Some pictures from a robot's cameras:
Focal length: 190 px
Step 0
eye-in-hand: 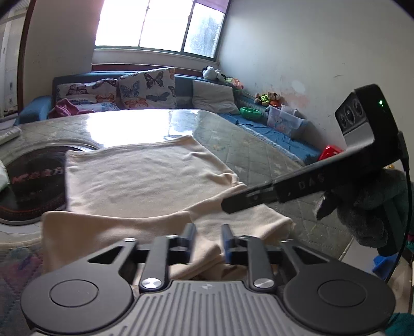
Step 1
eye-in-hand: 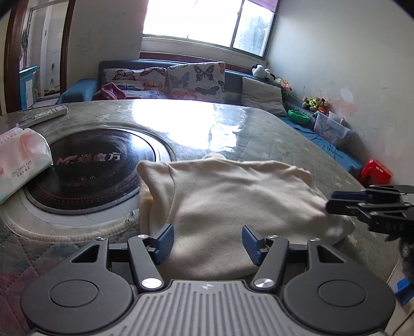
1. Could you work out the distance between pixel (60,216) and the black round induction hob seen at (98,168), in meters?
I'd say 0.102 m.
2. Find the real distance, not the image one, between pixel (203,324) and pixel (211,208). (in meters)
The distance is about 0.158 m.
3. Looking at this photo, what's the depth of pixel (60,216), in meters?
0.172 m or so.
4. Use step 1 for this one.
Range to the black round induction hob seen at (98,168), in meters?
0.253 m or so.
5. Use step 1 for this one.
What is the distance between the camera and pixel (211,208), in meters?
It's 0.200 m away.
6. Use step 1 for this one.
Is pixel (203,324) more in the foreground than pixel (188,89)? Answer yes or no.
Yes
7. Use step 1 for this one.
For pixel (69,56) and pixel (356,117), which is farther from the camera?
Pixel (356,117) is the more distant one.
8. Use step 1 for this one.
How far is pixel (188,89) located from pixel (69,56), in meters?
My estimate is 1.315 m.
